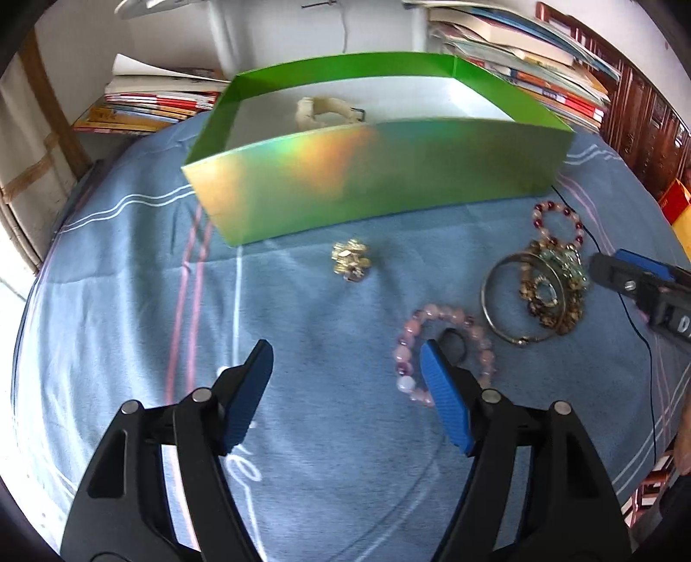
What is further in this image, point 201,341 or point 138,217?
point 138,217

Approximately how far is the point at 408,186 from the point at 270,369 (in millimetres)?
133

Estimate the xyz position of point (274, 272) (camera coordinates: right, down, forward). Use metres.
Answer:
(-0.045, -0.002, 0.164)

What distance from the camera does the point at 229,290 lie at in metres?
0.159

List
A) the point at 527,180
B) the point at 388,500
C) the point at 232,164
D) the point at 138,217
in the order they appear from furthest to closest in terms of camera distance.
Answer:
the point at 138,217 > the point at 527,180 > the point at 232,164 > the point at 388,500

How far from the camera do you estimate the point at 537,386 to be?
0.111 m

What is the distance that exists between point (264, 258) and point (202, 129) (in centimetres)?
9.9

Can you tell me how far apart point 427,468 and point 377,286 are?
0.105 metres

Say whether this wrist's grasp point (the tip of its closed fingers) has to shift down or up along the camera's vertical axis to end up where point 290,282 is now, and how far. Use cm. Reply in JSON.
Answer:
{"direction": "up", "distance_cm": 3.0}

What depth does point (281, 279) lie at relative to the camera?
0.527 feet

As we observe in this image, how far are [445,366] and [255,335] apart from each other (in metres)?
0.102

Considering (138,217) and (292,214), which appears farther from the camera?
(138,217)

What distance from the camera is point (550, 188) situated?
0.194 metres

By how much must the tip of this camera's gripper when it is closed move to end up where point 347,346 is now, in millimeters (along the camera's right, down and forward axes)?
(1, 3, 5)

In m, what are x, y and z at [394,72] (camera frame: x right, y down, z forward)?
(0.060, -0.244, 0.250)

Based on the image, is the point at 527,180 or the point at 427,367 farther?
the point at 527,180

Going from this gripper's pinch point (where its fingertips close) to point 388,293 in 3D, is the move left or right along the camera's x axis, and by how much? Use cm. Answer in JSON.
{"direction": "right", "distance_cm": 2.5}

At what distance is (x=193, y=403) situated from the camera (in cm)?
6.7

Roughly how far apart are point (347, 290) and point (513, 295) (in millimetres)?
105

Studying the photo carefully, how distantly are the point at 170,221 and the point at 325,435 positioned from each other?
216mm

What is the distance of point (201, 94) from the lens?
1.000 ft

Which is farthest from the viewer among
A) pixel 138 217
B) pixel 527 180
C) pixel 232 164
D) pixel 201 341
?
pixel 138 217

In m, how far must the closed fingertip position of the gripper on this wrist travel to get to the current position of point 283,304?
0.045

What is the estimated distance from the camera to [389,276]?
0.157 metres

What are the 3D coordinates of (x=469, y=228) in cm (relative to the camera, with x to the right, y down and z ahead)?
(8.8, -3.3, 17.2)

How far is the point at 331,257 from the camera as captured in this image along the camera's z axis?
0.548ft

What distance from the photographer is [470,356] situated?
0.127 m
